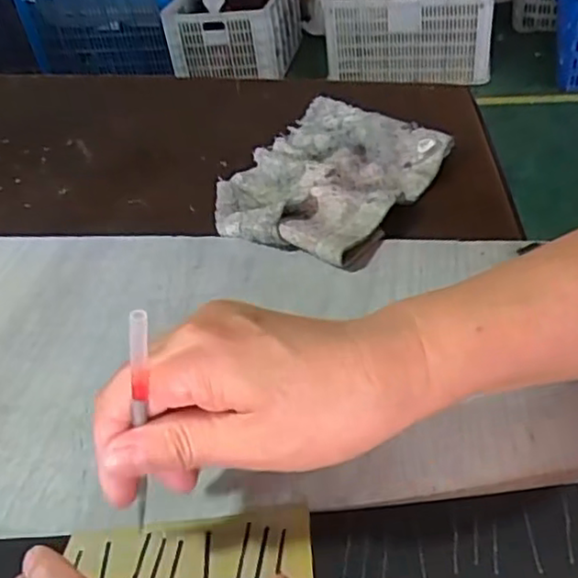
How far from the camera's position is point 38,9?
2365 mm

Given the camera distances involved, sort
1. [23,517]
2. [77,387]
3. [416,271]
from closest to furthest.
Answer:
[23,517] < [77,387] < [416,271]

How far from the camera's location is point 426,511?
0.290m

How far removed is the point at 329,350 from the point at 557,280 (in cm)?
10.5

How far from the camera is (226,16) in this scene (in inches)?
87.43

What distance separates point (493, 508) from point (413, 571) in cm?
4.6

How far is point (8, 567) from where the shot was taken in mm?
290

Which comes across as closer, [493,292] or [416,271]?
[493,292]

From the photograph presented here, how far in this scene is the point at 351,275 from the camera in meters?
0.425

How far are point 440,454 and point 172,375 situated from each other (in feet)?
0.472

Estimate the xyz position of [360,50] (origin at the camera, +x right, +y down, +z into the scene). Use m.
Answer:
(0.249, -0.829, 2.309)

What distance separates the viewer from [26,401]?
37.0cm

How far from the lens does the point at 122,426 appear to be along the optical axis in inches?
9.82

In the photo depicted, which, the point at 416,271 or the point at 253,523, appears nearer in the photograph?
the point at 253,523

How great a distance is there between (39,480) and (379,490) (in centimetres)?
16.9

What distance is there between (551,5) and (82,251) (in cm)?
248.7

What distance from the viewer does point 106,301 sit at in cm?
42.9

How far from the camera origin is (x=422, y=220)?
1.517 feet

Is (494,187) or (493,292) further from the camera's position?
(494,187)

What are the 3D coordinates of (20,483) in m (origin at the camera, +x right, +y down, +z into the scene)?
(-0.134, 0.097, 0.329)

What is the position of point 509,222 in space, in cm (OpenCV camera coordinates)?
(15.6, -4.7, 46.1)

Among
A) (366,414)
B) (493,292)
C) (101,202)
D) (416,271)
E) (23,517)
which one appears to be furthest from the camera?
(101,202)

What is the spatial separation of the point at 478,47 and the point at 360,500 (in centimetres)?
218.3
